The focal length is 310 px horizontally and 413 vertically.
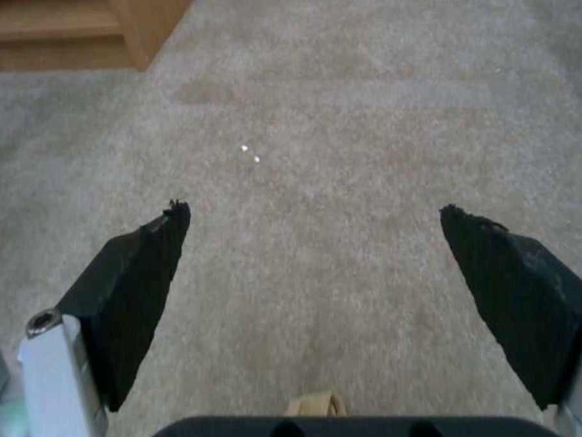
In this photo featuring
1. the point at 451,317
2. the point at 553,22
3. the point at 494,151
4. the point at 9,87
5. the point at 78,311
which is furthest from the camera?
the point at 9,87

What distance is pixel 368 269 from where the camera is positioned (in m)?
0.313

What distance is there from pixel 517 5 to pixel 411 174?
1.262 ft

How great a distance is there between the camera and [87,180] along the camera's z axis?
0.445m

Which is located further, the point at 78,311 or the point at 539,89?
the point at 539,89

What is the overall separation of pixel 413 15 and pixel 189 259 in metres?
0.510

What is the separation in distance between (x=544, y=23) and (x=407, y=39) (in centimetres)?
21.2

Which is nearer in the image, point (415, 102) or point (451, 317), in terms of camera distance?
point (451, 317)

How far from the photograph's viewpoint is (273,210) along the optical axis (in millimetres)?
369

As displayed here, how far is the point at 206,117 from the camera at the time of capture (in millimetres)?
485

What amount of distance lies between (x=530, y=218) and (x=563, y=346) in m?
0.306

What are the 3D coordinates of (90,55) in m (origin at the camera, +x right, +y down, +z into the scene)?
(-0.396, -0.242, 0.606)

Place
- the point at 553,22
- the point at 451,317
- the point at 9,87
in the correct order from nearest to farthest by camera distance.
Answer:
the point at 451,317, the point at 553,22, the point at 9,87

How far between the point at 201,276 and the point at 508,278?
11.63 inches

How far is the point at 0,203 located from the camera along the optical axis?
44.4 cm

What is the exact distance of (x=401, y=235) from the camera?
32.7 cm

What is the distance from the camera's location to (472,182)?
0.351 m

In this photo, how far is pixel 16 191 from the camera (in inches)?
17.84

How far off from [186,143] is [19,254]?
9.14 inches

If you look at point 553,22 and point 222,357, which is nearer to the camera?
point 222,357

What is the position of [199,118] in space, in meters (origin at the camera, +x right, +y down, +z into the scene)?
(-0.143, -0.117, 0.485)

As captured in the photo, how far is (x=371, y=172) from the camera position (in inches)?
14.90

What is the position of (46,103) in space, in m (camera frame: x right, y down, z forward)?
(-0.459, -0.162, 0.576)
